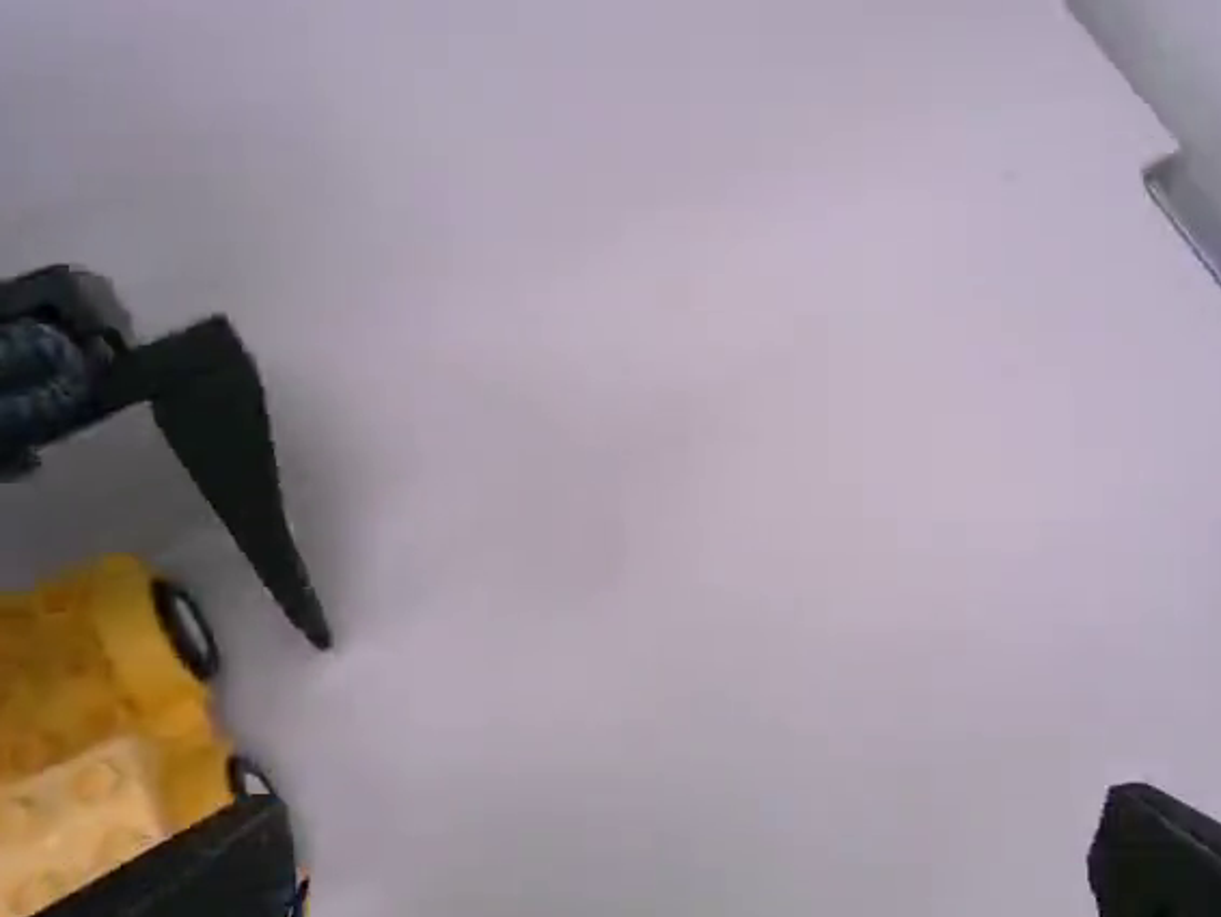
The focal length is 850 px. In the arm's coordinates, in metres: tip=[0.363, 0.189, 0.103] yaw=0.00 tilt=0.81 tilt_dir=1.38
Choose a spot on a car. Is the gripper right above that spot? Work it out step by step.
Car: at (74, 672)
Where the gripper would land: (597, 831)
Gap right in the picture ≈ -0.124 m
Gap up in the picture ≈ 0.035 m
Picture right, in the arm's axes = (cos(yaw), sin(yaw)) = (cos(0.00), sin(0.00)) = (1.000, 0.000)
Picture up, in the arm's axes = (-sin(yaw), cos(yaw)) = (0.000, 1.000)
Move = gap right * picture right + gap up * picture up = -0.124 * (1.000, 0.000) + 0.035 * (0.000, 1.000) = (-0.124, 0.035) m
New position = tip + move = (0.363, 0.189) + (-0.124, 0.035) = (0.239, 0.224) m
Distance to move = sqrt((-0.124)^2 + 0.035^2) = 0.129 m
Lined up (within 0.02 m)? 0.129 >= 0.02, so no
